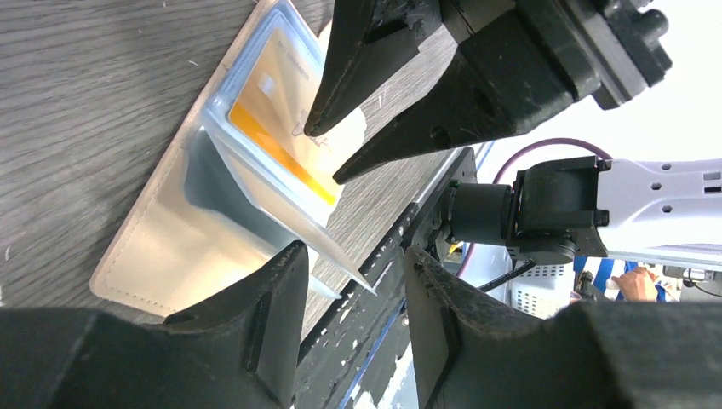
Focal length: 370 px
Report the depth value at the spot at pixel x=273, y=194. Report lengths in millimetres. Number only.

181

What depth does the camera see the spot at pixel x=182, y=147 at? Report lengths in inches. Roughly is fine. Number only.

6

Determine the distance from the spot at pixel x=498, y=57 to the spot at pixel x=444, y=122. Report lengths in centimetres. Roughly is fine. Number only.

3

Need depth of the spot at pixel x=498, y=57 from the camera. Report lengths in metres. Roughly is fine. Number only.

0.07

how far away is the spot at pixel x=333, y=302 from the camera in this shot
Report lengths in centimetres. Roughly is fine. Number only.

24

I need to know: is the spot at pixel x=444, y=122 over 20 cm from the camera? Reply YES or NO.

NO

